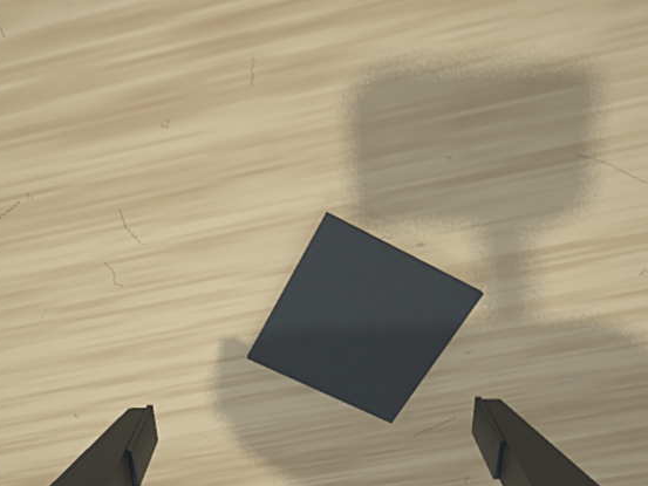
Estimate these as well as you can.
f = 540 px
Prompt: In image terms, is the tile located at (x=362, y=320) left of the end effector?
Response: No.

Prompt: side-to-side offset of the surface at (x=387, y=118) from fingertips
I need it in mm. No need to be exact.
Response: Right 21mm.

Prompt: gripper has to go left to reach the surface at (x=72, y=40)?
Response: Yes.

Prompt: What lateral and vertical jog brings the TCP onto the line toward the surface at (x=192, y=176)? I need it in mm. No need to be exact.
Response: Left 36mm; up 48mm.

Prompt: Tell me the up/down offset of the surface at (x=387, y=118) relative to the end effector's line of sight in the wrist image. I need it in mm. No need to be exact.
Response: Up 65mm.

Prompt: In the image, to point at the surface at (x=72, y=40), up or down for the end effector?
Response: Up.

